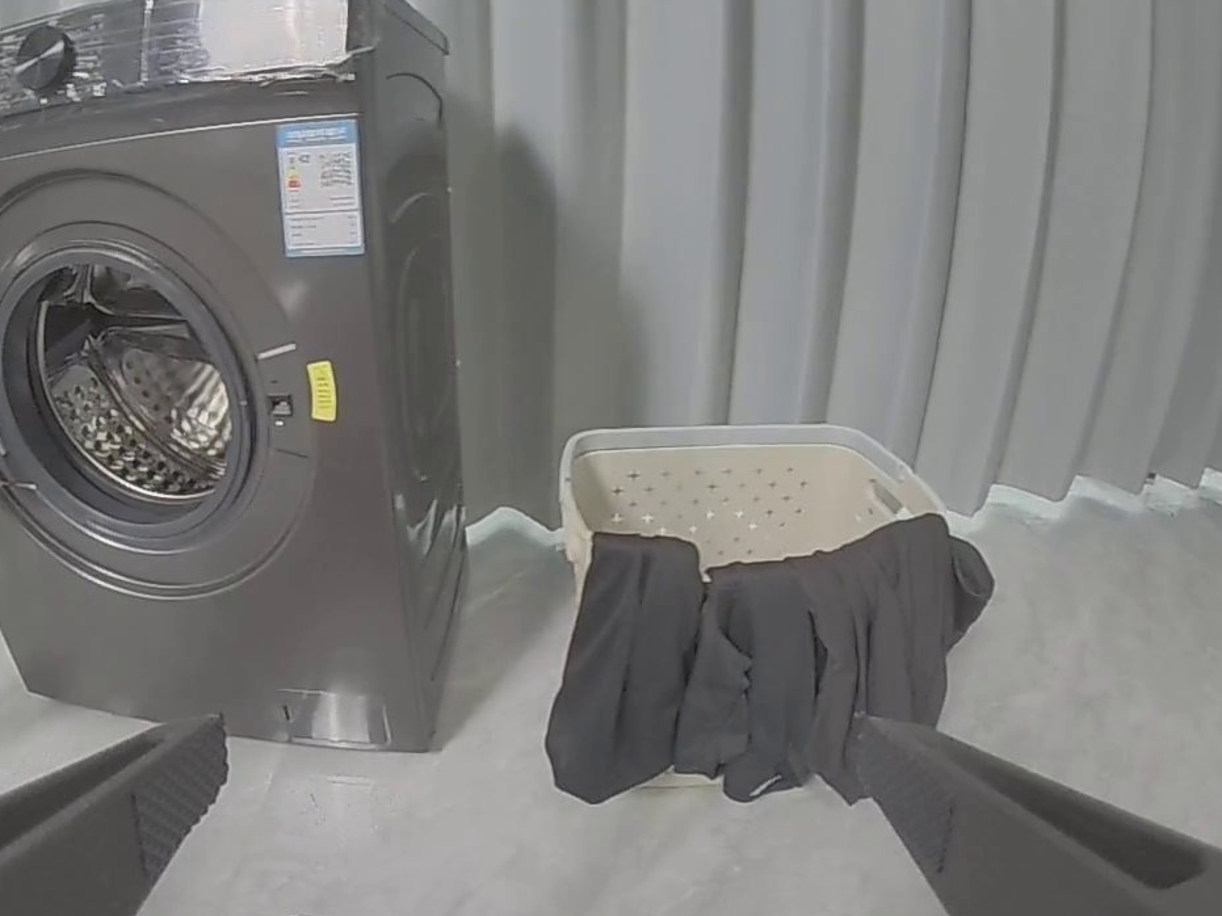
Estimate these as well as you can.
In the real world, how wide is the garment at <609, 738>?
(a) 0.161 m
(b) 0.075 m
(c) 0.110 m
(c) 0.110 m
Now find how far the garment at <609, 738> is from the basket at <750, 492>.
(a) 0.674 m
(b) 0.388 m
(b) 0.388 m
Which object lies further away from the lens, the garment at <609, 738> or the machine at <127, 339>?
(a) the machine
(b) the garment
(a) the machine
